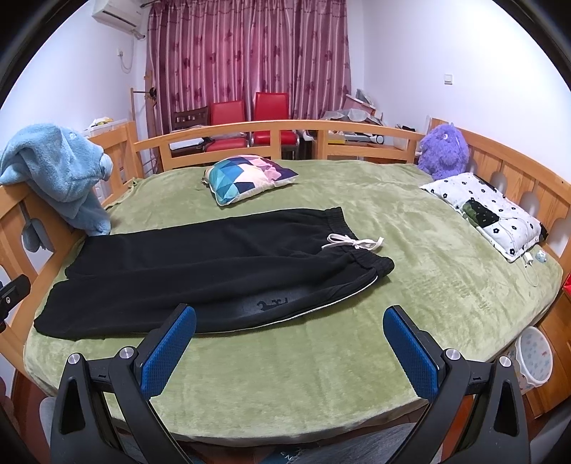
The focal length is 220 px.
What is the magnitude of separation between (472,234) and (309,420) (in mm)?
846

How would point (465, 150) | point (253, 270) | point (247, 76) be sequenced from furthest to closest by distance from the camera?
point (247, 76)
point (465, 150)
point (253, 270)

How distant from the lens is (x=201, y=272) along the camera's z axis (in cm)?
45.9

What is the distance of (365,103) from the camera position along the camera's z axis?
1850 millimetres

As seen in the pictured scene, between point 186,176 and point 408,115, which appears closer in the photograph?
point 186,176

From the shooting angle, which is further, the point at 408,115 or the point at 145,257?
the point at 408,115

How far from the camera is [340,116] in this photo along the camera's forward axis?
1.880 m

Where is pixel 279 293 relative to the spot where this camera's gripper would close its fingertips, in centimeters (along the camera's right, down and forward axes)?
(-2.3, 6.5, 31.0)

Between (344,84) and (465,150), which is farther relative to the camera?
(344,84)

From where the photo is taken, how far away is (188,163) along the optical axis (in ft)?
3.700

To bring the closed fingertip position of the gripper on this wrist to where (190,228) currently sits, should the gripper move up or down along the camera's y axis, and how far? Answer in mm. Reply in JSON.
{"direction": "up", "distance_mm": 81}

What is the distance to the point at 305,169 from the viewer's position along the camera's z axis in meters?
1.088

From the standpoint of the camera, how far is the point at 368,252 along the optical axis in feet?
1.705

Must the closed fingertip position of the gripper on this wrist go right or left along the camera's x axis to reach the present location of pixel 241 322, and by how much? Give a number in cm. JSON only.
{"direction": "left", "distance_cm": 8.9}

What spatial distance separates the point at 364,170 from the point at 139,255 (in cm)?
114.1

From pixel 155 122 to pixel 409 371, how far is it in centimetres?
291.3

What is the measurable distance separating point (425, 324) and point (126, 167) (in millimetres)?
1540

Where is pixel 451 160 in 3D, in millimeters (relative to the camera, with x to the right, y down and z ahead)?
(951, -491, 972)

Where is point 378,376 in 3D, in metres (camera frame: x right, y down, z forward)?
(0.148, 0.220, 0.297)

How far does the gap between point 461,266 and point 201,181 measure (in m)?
1.137

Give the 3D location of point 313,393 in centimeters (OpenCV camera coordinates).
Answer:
(3.7, 23.2, 28.1)

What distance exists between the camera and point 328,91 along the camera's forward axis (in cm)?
211.2

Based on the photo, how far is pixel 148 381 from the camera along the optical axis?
2.37 inches

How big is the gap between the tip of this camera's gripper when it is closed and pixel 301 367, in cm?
25.3

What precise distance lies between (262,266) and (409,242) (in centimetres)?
43.9

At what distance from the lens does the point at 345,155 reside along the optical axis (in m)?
1.245

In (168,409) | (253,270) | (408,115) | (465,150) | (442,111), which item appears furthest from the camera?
(408,115)
